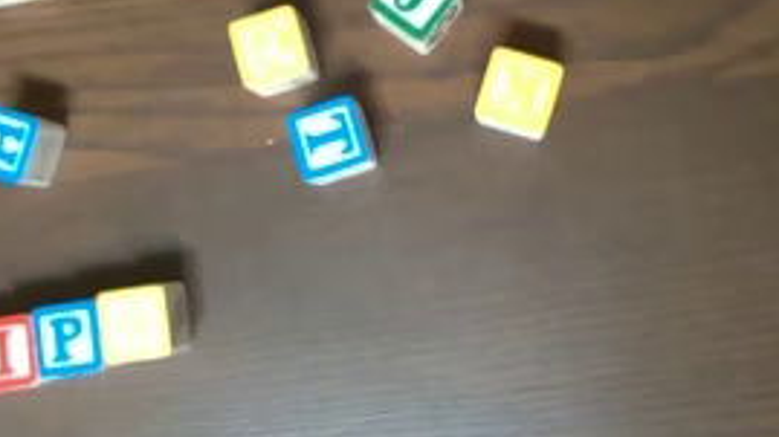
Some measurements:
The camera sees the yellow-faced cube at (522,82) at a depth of 0.391 m.
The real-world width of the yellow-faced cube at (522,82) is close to 0.030 m.
